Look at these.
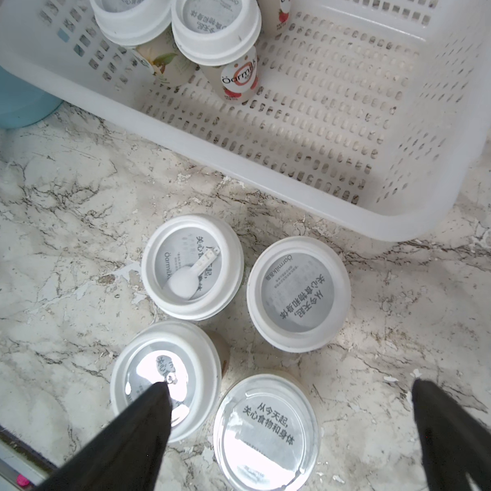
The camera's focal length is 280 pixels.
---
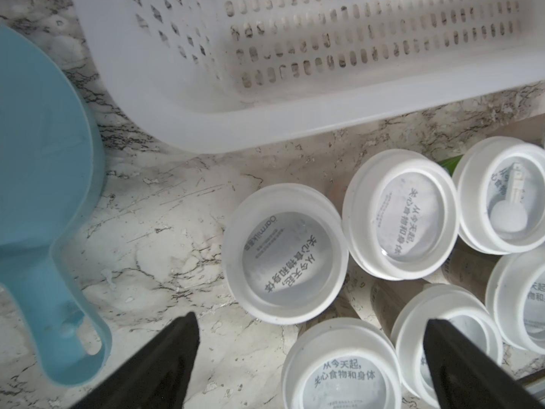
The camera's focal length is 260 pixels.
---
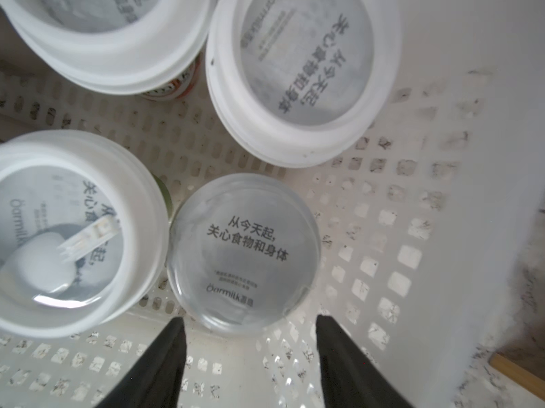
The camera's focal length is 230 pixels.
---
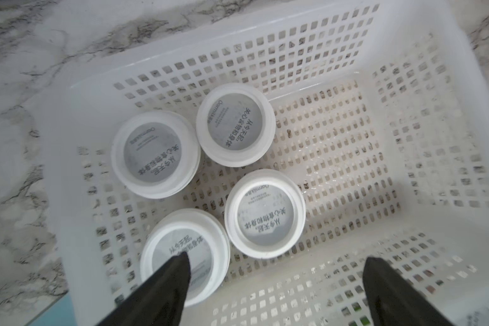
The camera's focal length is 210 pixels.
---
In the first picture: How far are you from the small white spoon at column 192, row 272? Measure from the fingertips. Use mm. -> Roughly 122 mm.
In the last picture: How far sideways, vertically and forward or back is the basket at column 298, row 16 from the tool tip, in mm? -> 19 mm right, 99 mm up and 143 mm forward, gripper frame.
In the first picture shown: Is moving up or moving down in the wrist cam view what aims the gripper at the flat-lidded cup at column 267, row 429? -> Direction: down.
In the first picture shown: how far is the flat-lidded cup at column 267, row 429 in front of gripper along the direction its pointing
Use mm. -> 49 mm from the fingertips.
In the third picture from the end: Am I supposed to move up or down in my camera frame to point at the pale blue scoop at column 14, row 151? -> Up, toward the pale blue scoop at column 14, row 151.
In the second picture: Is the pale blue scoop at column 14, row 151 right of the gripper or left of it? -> From what I can see, left.
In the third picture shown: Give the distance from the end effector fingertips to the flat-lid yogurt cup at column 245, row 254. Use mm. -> Around 30 mm, I'd say.
